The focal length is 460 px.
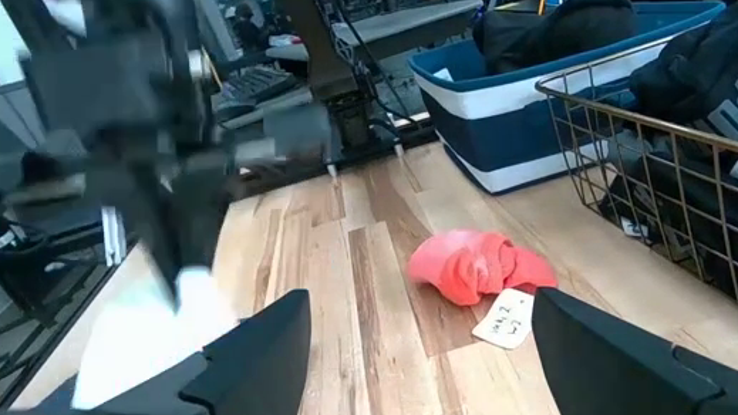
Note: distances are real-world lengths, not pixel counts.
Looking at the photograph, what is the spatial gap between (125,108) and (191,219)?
71 millimetres

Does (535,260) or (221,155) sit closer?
(221,155)

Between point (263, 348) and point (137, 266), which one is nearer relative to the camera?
point (263, 348)

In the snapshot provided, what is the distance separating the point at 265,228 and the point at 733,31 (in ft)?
1.721

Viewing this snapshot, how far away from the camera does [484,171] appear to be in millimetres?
496

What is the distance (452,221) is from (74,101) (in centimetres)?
37.0

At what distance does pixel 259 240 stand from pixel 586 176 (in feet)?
1.286

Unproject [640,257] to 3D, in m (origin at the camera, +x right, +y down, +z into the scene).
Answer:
(0.210, 0.039, 0.345)

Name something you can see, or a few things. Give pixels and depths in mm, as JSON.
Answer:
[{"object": "pink cloth", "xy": [481, 267], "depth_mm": 337}]

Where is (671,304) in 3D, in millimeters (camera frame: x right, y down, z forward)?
(200, 64, 293)

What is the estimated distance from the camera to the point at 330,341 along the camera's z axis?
14.32 inches

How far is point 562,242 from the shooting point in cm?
39.6

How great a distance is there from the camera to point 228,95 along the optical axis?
1.298 meters

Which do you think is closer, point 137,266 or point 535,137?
point 535,137

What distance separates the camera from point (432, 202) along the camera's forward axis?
547mm

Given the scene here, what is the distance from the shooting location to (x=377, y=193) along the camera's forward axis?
62.1cm

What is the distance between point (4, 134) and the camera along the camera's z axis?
2406mm

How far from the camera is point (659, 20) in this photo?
501 mm
